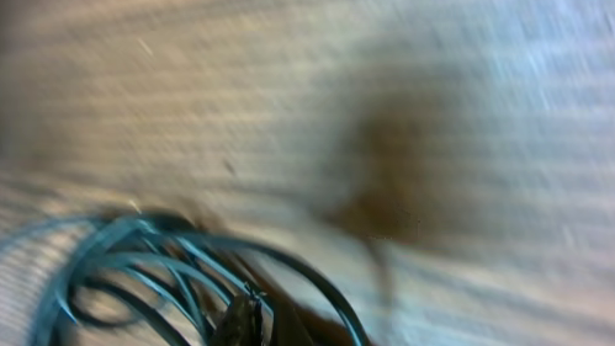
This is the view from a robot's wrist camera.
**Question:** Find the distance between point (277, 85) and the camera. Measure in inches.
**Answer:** 4.9 inches

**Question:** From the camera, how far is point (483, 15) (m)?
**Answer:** 0.110 meters

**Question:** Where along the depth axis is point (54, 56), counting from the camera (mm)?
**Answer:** 146 millimeters

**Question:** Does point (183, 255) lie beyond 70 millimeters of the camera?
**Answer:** yes

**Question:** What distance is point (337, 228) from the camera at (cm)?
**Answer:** 12.6 centimeters

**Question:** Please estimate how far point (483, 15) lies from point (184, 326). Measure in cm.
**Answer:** 14.0 centimeters

